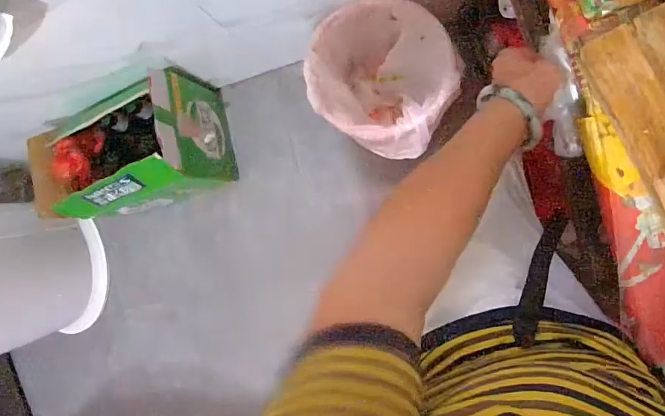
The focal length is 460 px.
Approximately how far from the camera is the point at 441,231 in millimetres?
320

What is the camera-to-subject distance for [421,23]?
2.530 feet

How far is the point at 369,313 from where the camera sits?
0.998ft

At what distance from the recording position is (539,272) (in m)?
0.463

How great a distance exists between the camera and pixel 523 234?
1.706ft

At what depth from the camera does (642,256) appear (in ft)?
1.152

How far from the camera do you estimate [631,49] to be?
0.323 metres

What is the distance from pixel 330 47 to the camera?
86.8cm

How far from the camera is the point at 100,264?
113.4 centimetres
